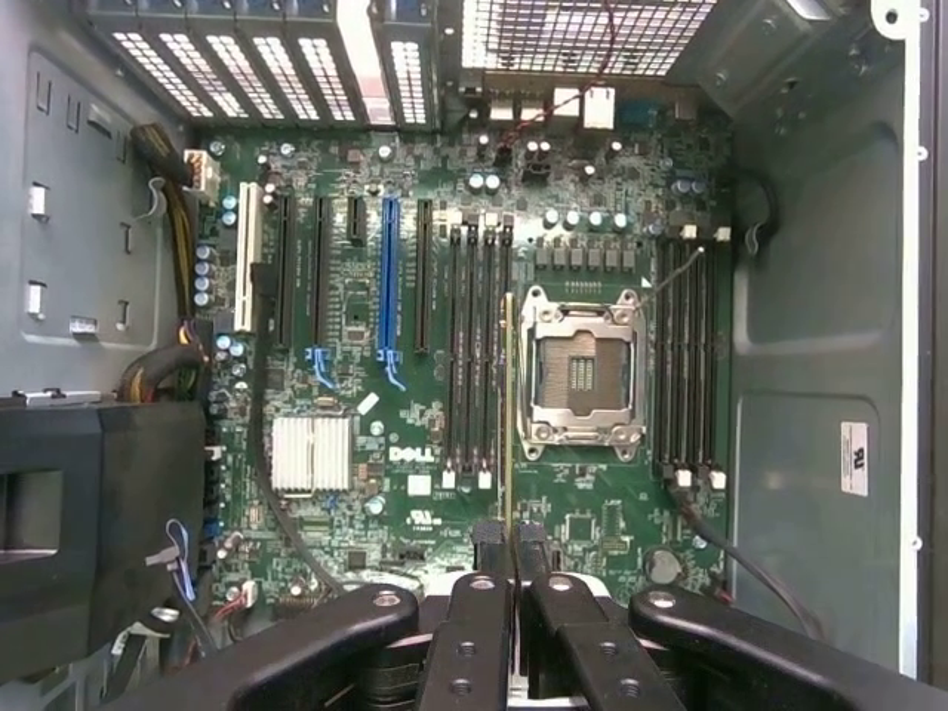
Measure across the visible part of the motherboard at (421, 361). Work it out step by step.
Real size ≈ 30.8 cm
Opposite edges: (214, 369), (728, 351)
Apparent size = √((728 - 214)² + (369 - 351)²) = 514 px
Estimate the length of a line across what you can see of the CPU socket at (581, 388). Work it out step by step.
Real size ≈ 8.4 cm
Opposite edges: (581, 444), (583, 303)
Apparent size = √((583 - 581)² + (444 - 303)²) = 141 px
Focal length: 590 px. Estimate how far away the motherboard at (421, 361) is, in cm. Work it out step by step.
Distance = focal length · real size / apparent size = 590 · 30.8 / 514 = 35.4 cm
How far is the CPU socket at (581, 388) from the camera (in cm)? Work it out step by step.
Distance = focal length · real size / apparent size = 590 · 8.4 / 141 = 35.1 cm
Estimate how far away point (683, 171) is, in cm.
35.6
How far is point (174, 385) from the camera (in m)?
0.322
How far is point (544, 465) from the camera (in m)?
0.349
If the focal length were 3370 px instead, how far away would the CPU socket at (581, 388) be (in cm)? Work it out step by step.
Distance = focal length · real size / apparent size = 3370 · 8.4 / 141 = 200.8 cm
